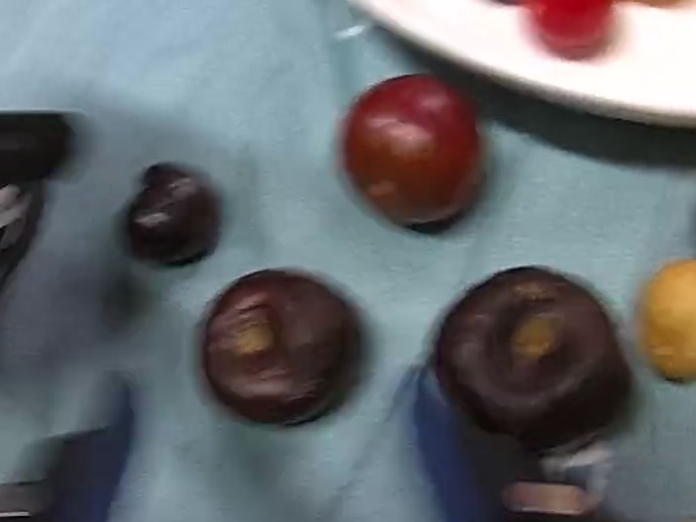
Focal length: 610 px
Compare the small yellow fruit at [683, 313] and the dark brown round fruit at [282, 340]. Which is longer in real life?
The dark brown round fruit.
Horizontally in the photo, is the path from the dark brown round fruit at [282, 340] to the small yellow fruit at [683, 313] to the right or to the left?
Right.
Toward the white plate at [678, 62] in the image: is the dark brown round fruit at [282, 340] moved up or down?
Up.
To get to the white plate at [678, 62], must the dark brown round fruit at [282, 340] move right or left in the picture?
Right.
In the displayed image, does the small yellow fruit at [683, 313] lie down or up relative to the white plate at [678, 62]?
Down.
